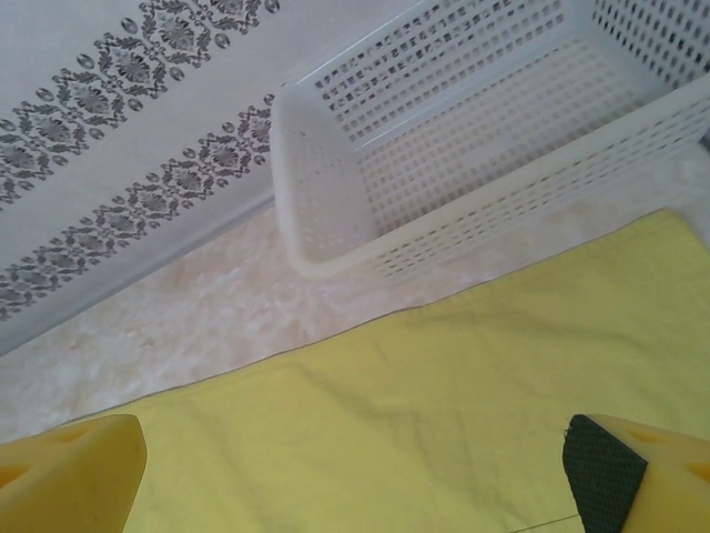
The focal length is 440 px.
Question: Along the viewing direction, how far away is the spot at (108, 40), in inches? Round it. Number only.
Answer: 16

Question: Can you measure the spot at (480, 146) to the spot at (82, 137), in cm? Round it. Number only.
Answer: 42

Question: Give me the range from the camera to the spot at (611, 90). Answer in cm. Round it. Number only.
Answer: 39

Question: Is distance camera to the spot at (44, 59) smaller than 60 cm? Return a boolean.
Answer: True

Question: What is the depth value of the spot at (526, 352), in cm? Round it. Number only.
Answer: 32

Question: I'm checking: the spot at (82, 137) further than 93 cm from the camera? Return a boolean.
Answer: False

